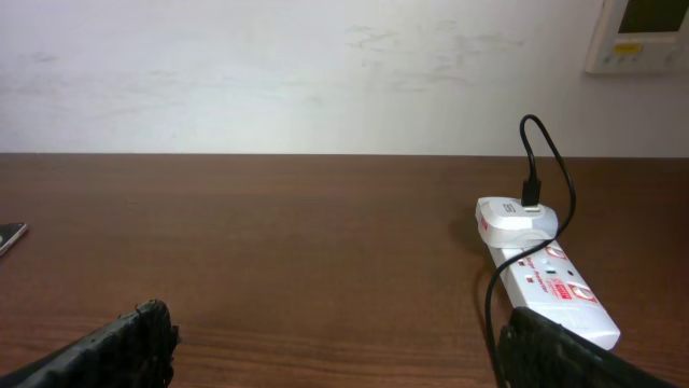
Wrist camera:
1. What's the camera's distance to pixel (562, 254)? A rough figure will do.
13 in.
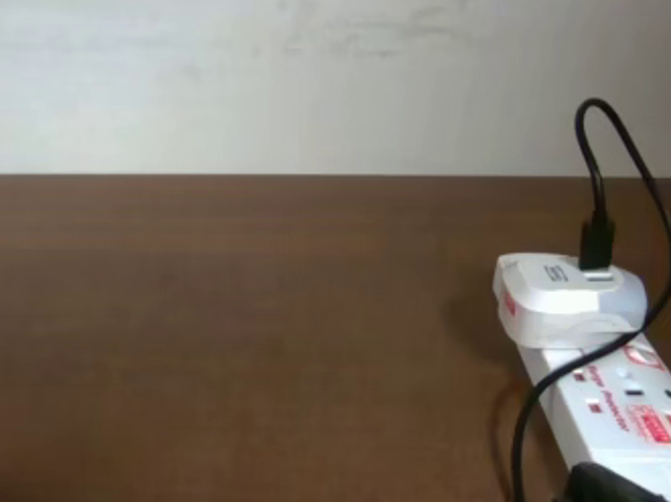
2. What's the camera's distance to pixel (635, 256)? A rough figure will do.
20 in.
